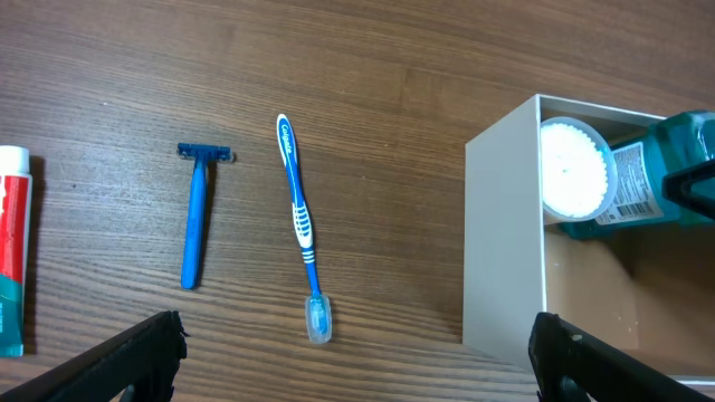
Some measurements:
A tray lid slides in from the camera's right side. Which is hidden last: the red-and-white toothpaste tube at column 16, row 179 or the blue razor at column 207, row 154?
the red-and-white toothpaste tube
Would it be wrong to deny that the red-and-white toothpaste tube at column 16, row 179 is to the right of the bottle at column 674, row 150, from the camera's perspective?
no
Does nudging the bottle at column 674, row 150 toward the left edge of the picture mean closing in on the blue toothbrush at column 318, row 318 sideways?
yes
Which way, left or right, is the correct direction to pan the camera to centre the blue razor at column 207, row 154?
left
